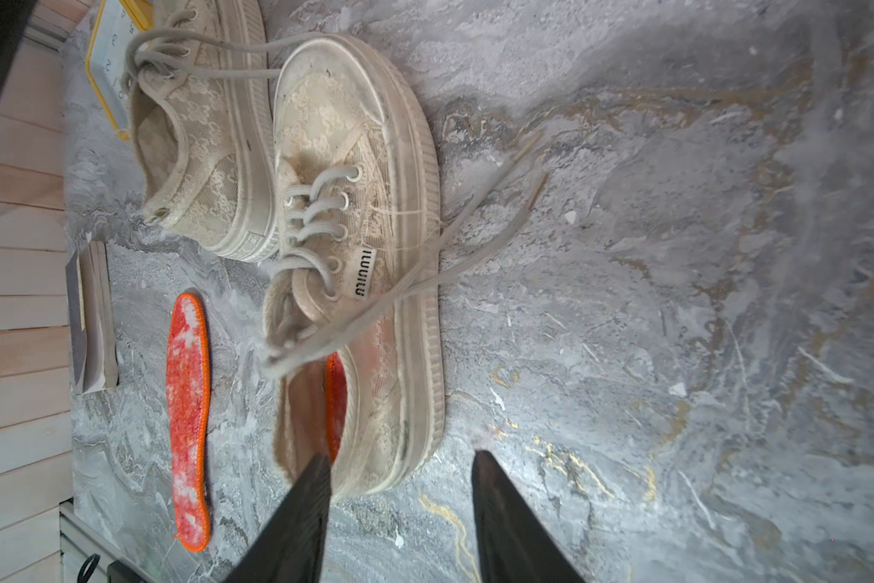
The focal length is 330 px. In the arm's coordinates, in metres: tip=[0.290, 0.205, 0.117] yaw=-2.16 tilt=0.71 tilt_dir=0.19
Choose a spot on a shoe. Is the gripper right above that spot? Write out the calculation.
Shoe: pixel (365, 144)
Spot straight below the gripper: (502, 384)
Error right in the picture: about -0.060 m
Error up in the picture: about 0.122 m
Picture right, in the arm's axes = (cos(yaw), sin(yaw)) = (cos(-2.16), sin(-2.16)) = (-0.556, -0.831)
Picture up, in the arm's axes = (-sin(yaw), cos(yaw)) = (0.831, -0.556)
Move = error right * picture right + error up * picture up = -0.060 * (-0.556, -0.831) + 0.122 * (0.831, -0.556) = (0.135, -0.018) m
Target = tip + move = (0.290, 0.205) + (0.135, -0.018) = (0.425, 0.187) m
Distance to move = sqrt(0.135^2 + (-0.018)^2) = 0.136 m
Lined up (within 0.02 m)? 0.136 >= 0.02, so no
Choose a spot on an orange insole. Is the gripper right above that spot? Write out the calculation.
Orange insole: pixel (188, 346)
Spot straight below the gripper: (502, 384)
Error right in the picture: about -0.308 m
Error up in the picture: about -0.005 m (as if seen from straight overhead; perspective puts the point's pixel above the landing spot)
Picture right, in the arm's axes = (cos(yaw), sin(yaw)) = (cos(-2.16), sin(-2.16)) = (-0.556, -0.831)
Picture up, in the arm's axes = (-sin(yaw), cos(yaw)) = (0.831, -0.556)
Move = error right * picture right + error up * picture up = -0.308 * (-0.556, -0.831) + (-0.005) * (0.831, -0.556) = (0.167, 0.259) m
Target = tip + move = (0.290, 0.205) + (0.167, 0.259) = (0.457, 0.464) m
Distance to move = sqrt(0.167^2 + 0.259^2) = 0.308 m
Lined up (within 0.02 m)? 0.308 >= 0.02, so no
